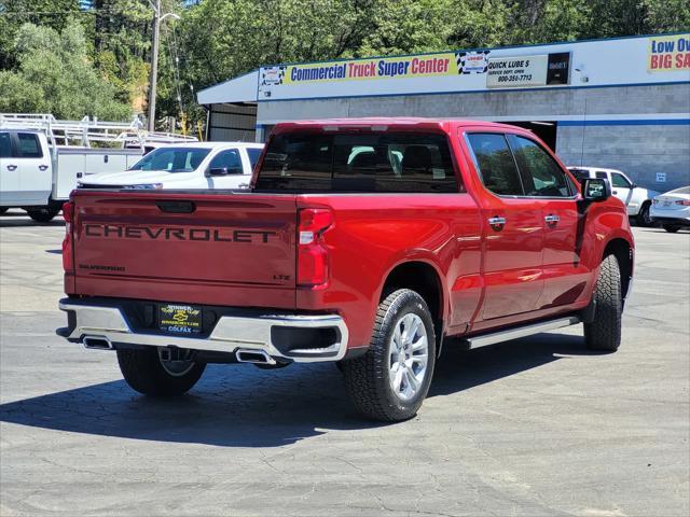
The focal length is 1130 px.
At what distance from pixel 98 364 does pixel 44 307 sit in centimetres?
361

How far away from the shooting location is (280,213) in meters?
6.49

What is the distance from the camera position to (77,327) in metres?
7.10

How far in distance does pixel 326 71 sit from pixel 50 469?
153 ft

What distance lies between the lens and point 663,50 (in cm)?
3931

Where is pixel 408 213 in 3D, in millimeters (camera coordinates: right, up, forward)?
(404, 286, 7238)

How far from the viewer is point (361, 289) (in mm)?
6801

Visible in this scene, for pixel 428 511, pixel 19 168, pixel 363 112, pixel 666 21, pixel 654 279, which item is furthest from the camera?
pixel 666 21

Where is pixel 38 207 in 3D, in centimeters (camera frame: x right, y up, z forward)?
(-693, 116, 2556)

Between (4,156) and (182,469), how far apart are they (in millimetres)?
19513

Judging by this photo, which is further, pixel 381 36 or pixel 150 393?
pixel 381 36

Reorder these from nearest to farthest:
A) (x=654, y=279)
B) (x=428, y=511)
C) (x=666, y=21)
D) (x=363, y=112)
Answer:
(x=428, y=511), (x=654, y=279), (x=363, y=112), (x=666, y=21)

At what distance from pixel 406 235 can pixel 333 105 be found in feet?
147

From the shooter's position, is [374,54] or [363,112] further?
[374,54]

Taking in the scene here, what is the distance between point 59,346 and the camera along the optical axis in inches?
399

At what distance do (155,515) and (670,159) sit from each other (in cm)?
3669

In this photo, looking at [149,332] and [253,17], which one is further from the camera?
[253,17]

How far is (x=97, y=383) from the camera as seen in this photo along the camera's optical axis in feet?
27.8

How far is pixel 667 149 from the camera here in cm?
3969

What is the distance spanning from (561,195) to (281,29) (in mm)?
56042

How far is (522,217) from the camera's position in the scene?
28.1 ft

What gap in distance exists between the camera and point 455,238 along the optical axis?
7.70 m

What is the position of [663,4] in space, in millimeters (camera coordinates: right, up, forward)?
(17476, 13928, 62031)
